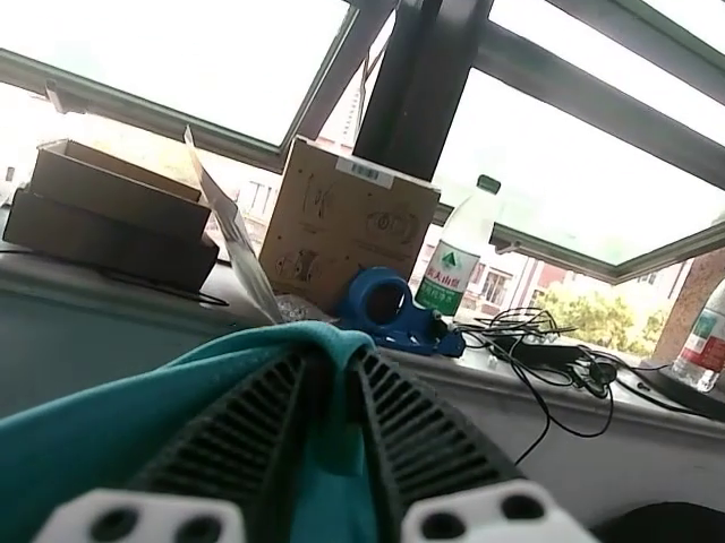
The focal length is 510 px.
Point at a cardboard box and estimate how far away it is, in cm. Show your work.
Position in the image: (348, 215)
Endpoints: (318, 304), (369, 163)
Apparent size = sqrt((369 - 318)^2 + (304 - 163)^2) = 150 px
Real size ≈ 20.1 cm
Depth = focal length * real size / apparent size = 510 * 20.1 / 150 = 68.3 cm
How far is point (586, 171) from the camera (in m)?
1.122
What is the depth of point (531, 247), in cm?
121.8
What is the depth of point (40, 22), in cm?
81.5
